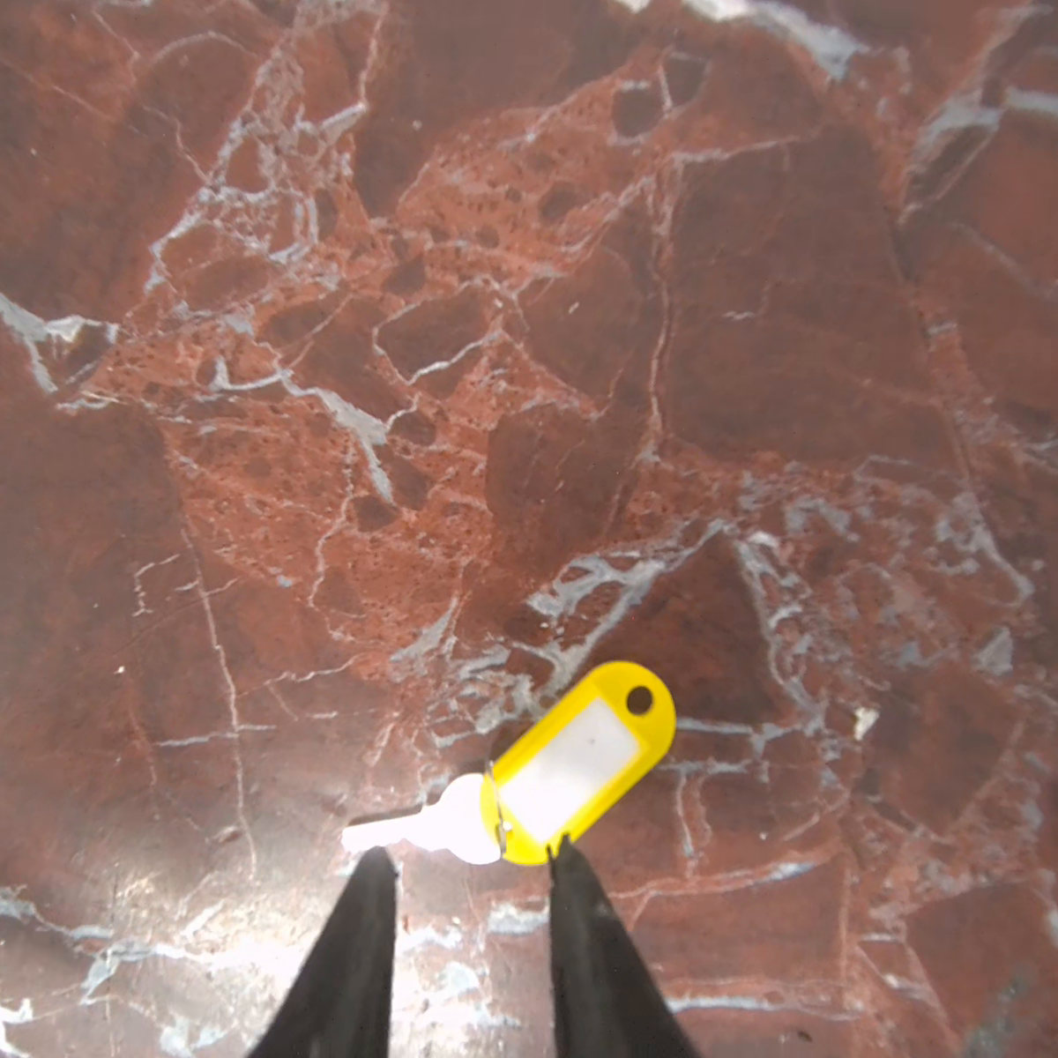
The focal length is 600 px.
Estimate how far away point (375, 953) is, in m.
0.07
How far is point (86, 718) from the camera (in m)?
0.14
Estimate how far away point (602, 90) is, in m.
0.13
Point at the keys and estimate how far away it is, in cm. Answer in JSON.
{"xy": [436, 829], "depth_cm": 13.4}
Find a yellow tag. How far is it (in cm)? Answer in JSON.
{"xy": [584, 759], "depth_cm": 12.6}
